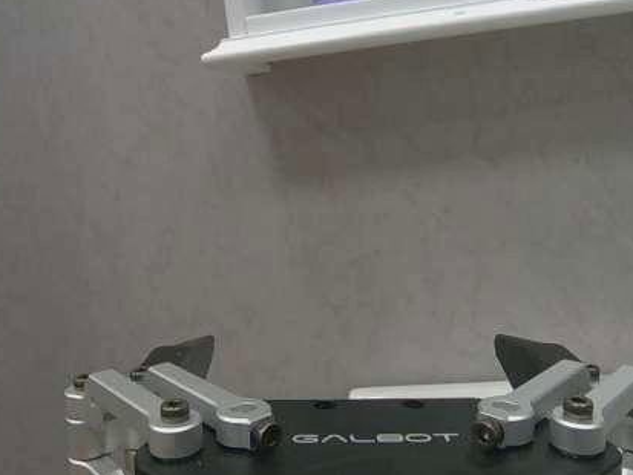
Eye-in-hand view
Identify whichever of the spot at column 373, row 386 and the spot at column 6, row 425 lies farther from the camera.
The spot at column 6, row 425 is further.

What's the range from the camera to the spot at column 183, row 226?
Looks like 67.8 centimetres.

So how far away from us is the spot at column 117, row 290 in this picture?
I'd say 71.5 centimetres.

